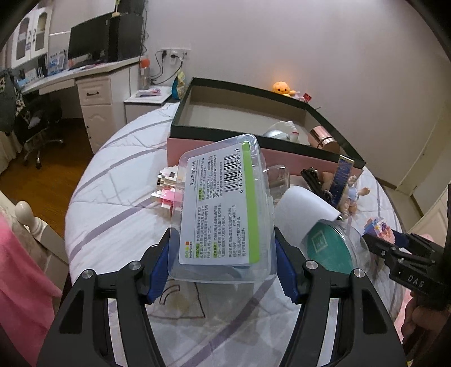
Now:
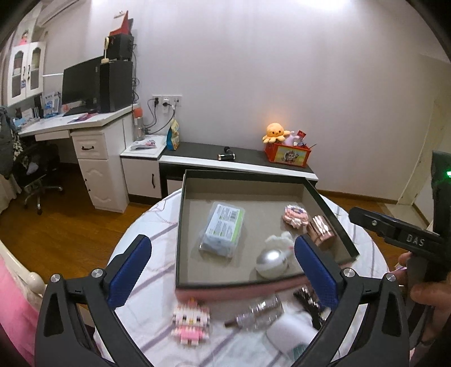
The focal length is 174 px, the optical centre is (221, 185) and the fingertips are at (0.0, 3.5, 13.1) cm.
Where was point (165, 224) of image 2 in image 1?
[166, 117]
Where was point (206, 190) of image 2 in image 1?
[210, 101]
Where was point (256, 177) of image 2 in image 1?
[259, 92]
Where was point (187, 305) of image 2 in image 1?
[177, 165]
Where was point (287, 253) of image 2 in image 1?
[291, 135]
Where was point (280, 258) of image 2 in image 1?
[284, 134]
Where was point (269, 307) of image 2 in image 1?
[274, 182]
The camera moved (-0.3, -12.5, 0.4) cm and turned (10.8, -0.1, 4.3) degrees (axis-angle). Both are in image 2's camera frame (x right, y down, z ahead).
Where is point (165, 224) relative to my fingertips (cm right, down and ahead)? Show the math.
Same point in image 1: (166, 117)
Lens distortion: too large to triangulate
Estimated depth ≈ 28.9 cm
Right of the camera ≈ -9.9 cm
Down from the camera ≈ 6.8 cm
From the fingertips = (right, down, depth) − fingertips = (-9.9, 6.8, 28.9) − (0.0, 3.5, 13.1) = (-9.9, 3.3, 15.8) cm
Would closing now pinch that exact spot? no
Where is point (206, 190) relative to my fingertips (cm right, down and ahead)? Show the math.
Same point in image 1: (210, 101)
Lens distortion: too large to triangulate
Estimated depth ≈ 36.1 cm
Right of the camera = (x − centre x) × depth / focal length = (206 − 221) × 36.1 / 174 = -3.1 cm
Down from the camera = (y − centre y) × depth / focal length = (190 − 185) × 36.1 / 174 = 1.0 cm
From the fingertips = (right, down, depth) − fingertips = (-3.1, 1.0, 36.1) − (0.0, 3.5, 13.1) = (-3.1, -2.5, 23.0) cm
Would closing now pinch that exact spot? no
